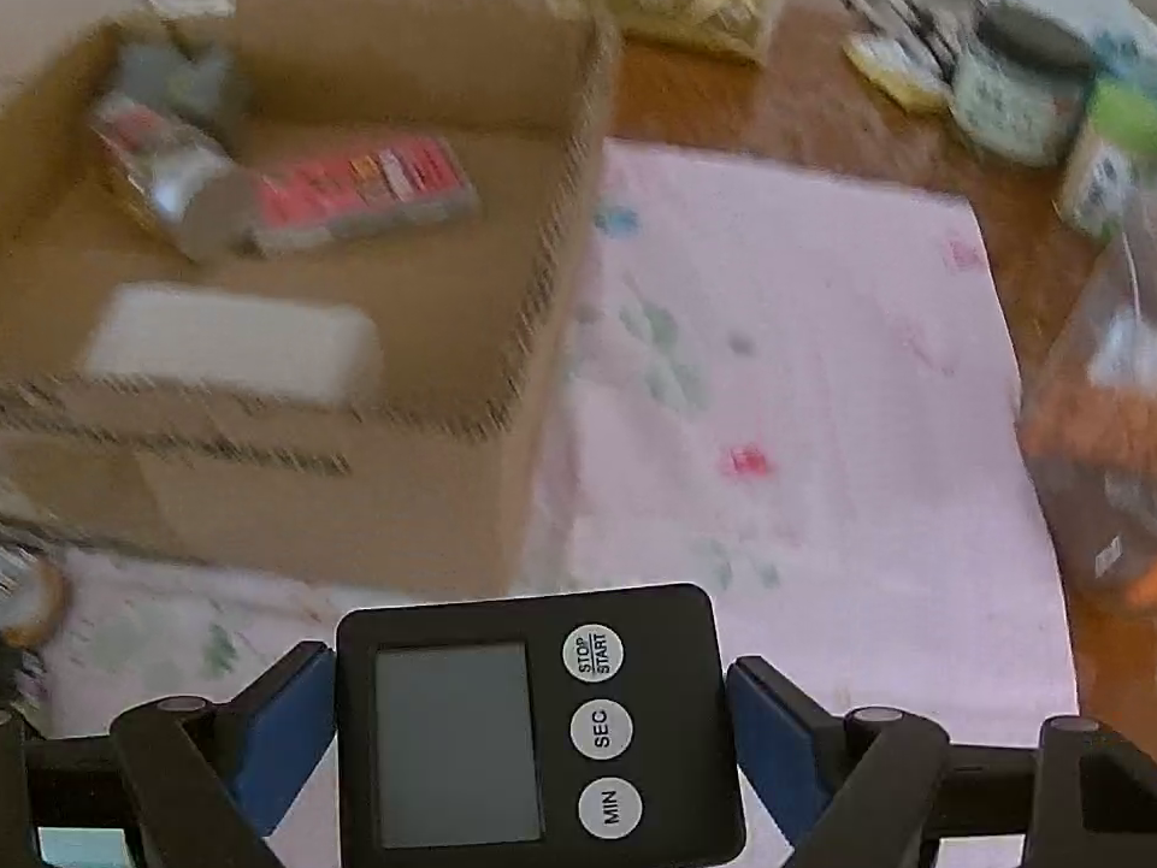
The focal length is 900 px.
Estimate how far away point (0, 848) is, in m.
0.059
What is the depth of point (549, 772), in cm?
12.7
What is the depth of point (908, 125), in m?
0.447
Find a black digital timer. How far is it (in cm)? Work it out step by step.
Pixel: (553, 738)
Edge pixels: (339, 756), (729, 724)
Size in pixels = √((729 - 339)² + (756 - 724)²) = 391 px
True size ≈ 6.0 cm
Distance from the camera = focal length × true size / size in pixels = 900 × 6.0 / 391 = 13.8 cm
